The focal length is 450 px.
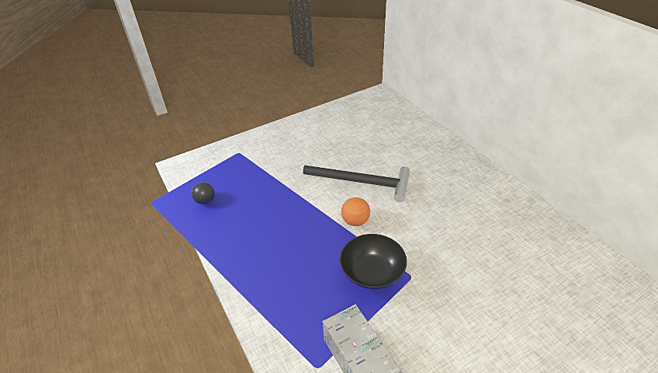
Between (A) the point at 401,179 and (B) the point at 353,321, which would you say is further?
(A) the point at 401,179

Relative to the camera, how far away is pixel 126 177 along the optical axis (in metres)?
2.344

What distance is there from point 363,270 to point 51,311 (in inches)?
57.16

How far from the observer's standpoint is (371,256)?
0.997 meters

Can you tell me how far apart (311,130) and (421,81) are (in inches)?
14.59

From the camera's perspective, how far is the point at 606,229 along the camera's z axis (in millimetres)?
993

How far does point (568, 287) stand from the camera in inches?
36.51

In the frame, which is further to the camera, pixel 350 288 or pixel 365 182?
pixel 365 182

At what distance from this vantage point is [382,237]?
988 millimetres

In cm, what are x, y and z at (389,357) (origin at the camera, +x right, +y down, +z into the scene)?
(10.2, 29.0, 75.8)

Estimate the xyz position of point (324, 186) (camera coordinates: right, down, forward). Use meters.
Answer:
(-0.011, 0.001, 1.177)

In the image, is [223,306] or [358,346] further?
[223,306]

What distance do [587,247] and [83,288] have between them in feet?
5.980

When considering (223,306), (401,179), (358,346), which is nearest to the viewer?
(358,346)

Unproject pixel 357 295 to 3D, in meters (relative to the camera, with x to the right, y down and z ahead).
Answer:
(0.059, 0.228, 0.931)

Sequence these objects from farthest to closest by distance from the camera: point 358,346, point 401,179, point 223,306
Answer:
point 401,179 → point 223,306 → point 358,346

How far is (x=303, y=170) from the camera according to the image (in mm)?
1199

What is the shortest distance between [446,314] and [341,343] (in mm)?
241

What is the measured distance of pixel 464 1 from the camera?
110.5 cm

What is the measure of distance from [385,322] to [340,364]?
128 millimetres

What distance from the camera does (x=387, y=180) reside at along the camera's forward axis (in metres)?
1.151

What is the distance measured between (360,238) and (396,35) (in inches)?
28.66

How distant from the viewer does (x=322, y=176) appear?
1197 millimetres
